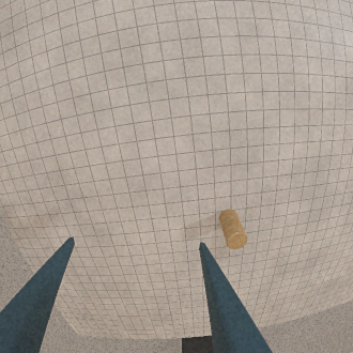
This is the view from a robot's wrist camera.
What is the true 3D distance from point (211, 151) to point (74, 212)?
approx. 17.4 centimeters

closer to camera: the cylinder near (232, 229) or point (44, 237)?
the cylinder near (232, 229)

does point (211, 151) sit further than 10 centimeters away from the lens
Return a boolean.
true

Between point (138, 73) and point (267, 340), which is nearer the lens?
point (138, 73)

